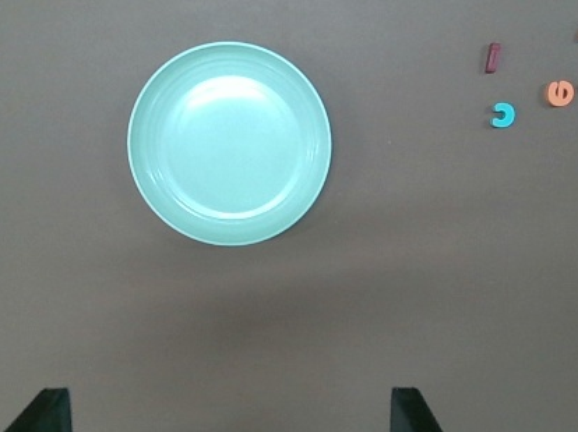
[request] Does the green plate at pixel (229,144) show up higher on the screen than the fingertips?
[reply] Yep.
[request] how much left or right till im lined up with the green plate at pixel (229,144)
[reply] Should be 1.1 in left.
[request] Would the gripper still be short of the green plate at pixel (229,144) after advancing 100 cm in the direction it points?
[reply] nope
